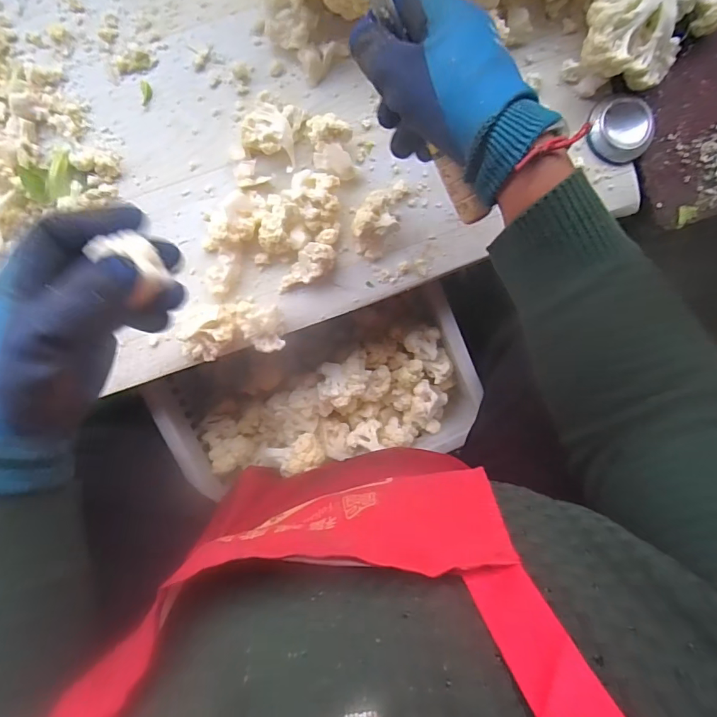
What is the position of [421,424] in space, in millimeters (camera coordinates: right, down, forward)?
(79, 84, 574)

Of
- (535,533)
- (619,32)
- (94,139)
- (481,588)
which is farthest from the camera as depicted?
(94,139)

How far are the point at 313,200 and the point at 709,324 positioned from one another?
1033 mm

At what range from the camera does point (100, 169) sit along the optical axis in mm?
428

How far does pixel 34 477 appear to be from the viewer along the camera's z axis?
0.294m

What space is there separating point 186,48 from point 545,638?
522 millimetres

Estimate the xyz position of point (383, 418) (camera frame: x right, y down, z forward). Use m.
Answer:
(0.032, 0.078, 0.590)

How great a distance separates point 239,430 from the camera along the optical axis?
608 millimetres

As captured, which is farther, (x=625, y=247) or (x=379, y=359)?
(x=379, y=359)

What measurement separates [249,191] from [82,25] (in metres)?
0.216

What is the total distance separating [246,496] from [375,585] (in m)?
0.273

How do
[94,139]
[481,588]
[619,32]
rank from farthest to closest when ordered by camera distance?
1. [94,139]
2. [619,32]
3. [481,588]

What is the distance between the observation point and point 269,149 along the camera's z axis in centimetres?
41.4

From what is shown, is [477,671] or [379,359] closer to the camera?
[477,671]

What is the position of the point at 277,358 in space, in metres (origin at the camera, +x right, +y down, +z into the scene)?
(-0.105, 0.000, 0.586)

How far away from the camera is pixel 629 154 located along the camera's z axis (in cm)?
44.3

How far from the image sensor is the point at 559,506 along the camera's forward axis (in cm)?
24.5

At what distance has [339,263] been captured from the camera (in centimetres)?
45.1

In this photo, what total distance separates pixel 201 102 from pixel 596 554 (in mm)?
475

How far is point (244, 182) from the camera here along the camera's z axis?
428 millimetres

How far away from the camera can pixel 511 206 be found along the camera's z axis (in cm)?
28.0

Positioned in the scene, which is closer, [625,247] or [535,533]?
[535,533]

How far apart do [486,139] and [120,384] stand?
40.1 cm
